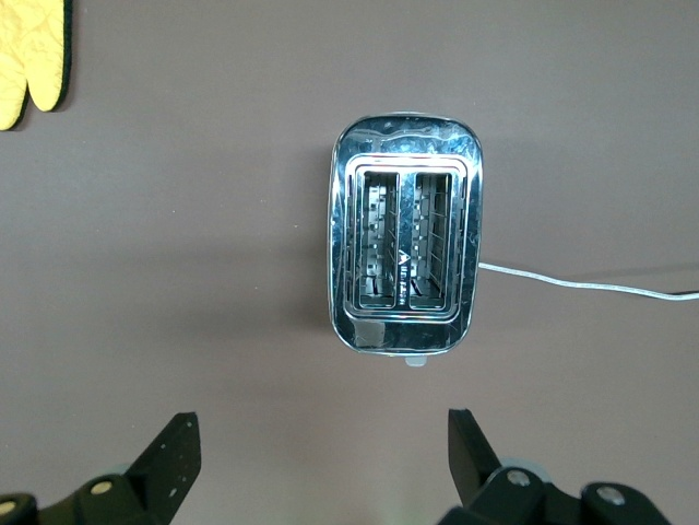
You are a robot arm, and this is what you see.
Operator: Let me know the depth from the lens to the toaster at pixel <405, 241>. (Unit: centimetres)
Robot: Its depth is about 43.0 cm.
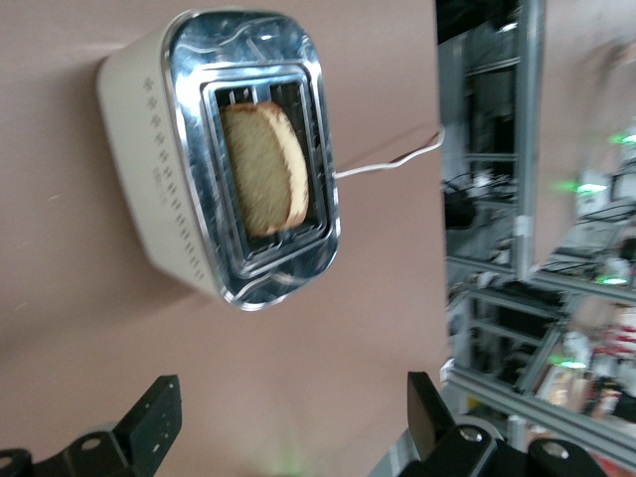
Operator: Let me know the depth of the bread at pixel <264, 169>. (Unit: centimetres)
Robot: Its depth is about 29.9 cm.
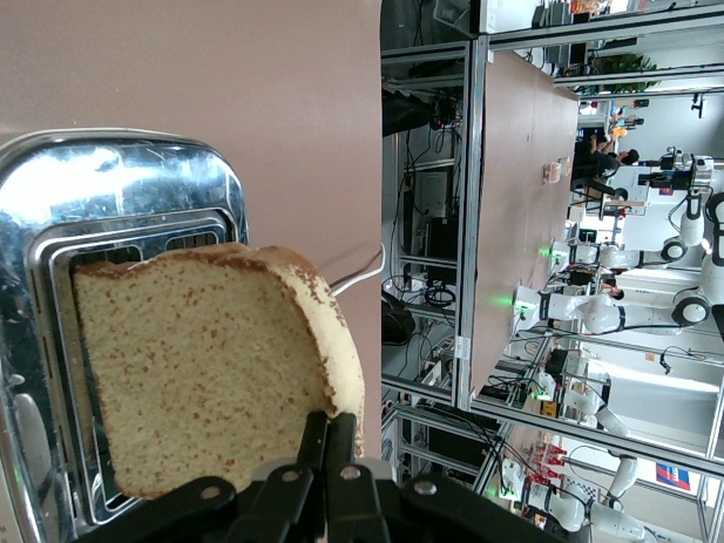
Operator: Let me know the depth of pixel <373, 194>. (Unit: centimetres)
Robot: Its depth is about 80.7 cm.
